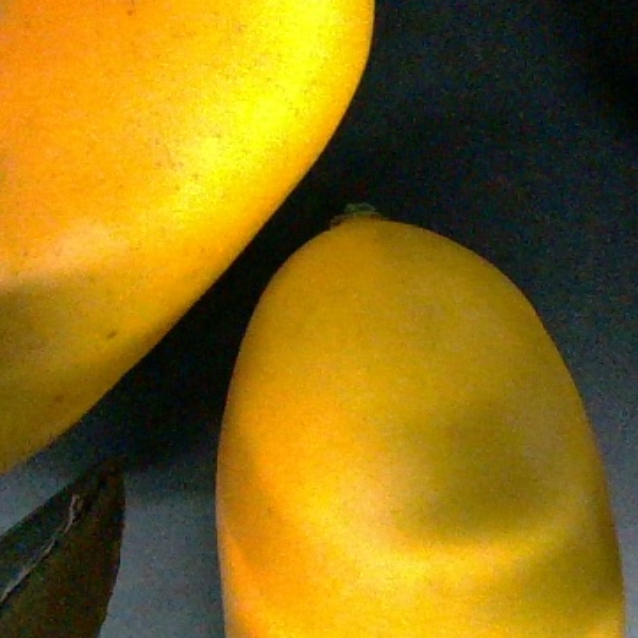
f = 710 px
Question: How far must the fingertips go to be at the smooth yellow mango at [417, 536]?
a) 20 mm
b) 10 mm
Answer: a) 20 mm

